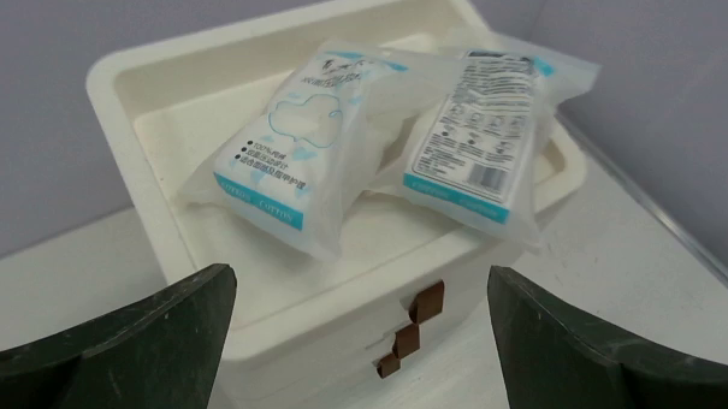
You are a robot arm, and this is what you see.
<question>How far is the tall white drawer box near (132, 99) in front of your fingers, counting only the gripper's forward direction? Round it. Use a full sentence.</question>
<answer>The fingertips would come level with the tall white drawer box near (132, 99) after a forward move of 6 inches.</answer>
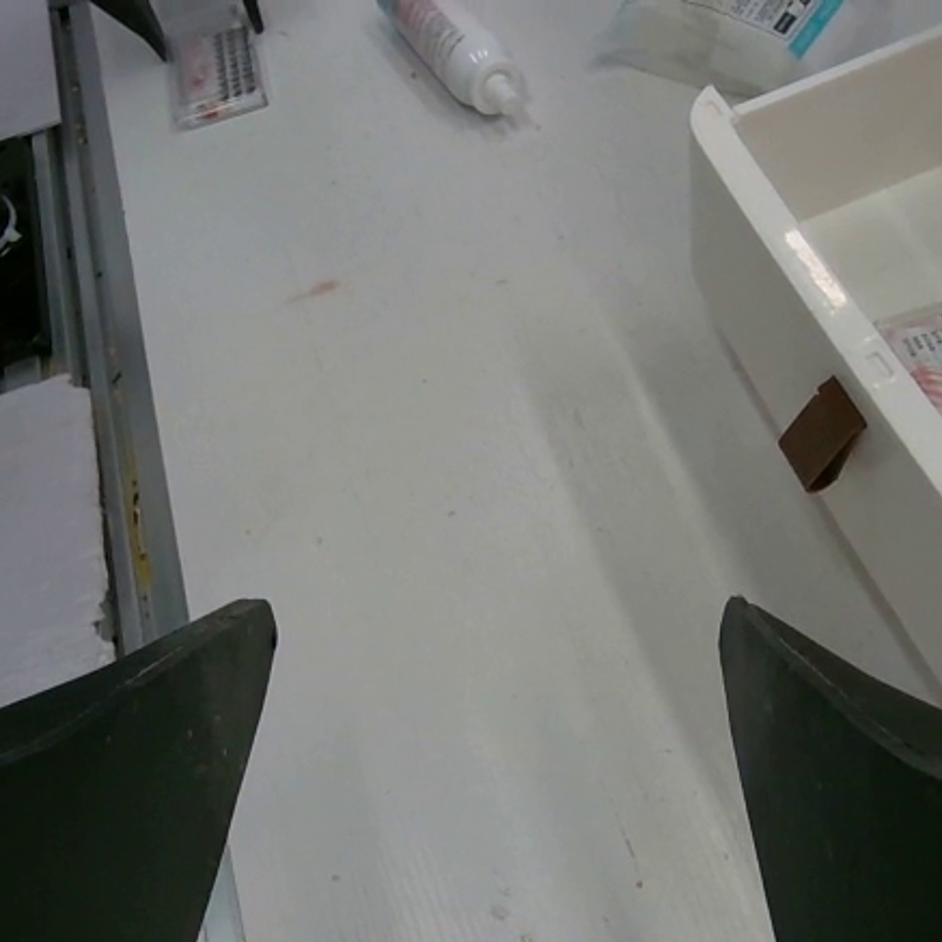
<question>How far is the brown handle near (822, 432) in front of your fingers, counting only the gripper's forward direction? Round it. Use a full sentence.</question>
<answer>The fingertips would come level with the brown handle near (822, 432) after a forward move of 4 inches.</answer>
